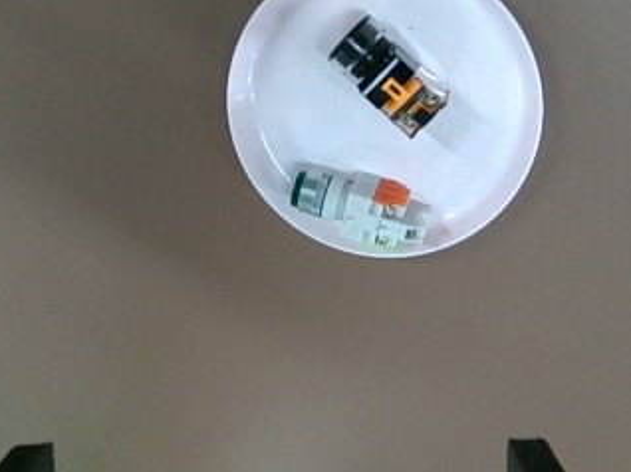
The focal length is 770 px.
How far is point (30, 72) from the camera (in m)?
0.501
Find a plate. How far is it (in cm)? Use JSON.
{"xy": [298, 114], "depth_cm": 47.2}
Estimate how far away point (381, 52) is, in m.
0.419
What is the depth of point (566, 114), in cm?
44.2
